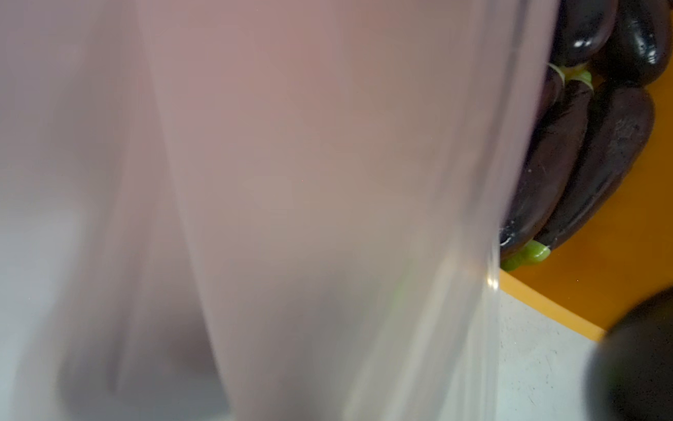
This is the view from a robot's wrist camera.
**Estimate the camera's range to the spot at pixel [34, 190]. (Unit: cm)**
about 12.6 centimetres

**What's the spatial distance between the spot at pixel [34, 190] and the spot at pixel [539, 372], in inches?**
about 14.0 inches

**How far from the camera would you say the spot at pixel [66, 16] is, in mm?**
about 130 millimetres

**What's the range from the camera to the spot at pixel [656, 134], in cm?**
about 26.5 centimetres

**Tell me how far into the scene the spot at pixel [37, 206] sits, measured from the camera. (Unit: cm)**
about 12.6 centimetres

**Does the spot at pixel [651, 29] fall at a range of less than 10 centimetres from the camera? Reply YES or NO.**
NO

